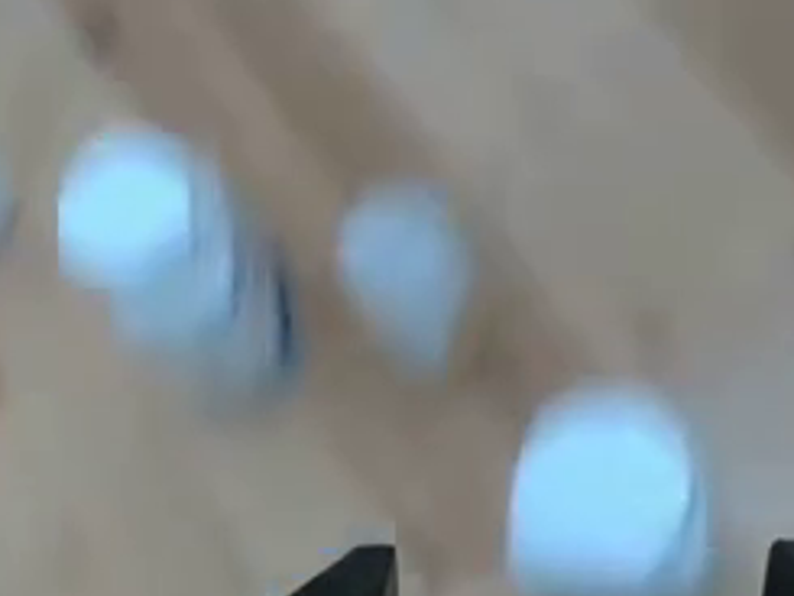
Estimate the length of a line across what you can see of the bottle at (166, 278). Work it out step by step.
Real size ≈ 4.7 cm
Edges: (118, 322), (242, 212)
Size in pixels = sqrt((242 - 118)^2 + (322 - 212)^2) = 166 px
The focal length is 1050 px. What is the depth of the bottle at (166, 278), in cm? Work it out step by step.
Depth = focal length * real size / size in pixels = 1050 * 4.7 / 166 = 29.7 cm
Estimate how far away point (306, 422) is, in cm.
34.3
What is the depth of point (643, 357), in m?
0.327
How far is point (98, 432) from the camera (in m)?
0.356
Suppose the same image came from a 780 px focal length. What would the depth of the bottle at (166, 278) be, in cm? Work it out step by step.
Depth = focal length * real size / size in pixels = 780 * 4.7 / 166 = 22.1 cm
